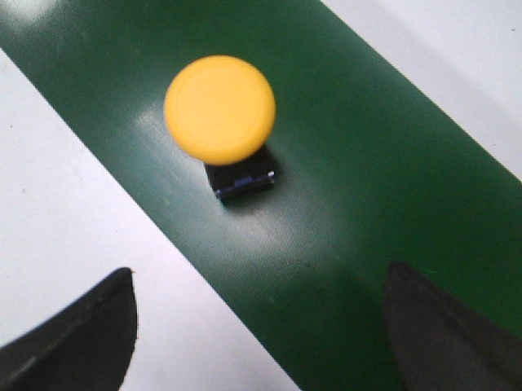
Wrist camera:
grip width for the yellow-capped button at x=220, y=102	1 inch
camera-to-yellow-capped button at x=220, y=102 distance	4 inches
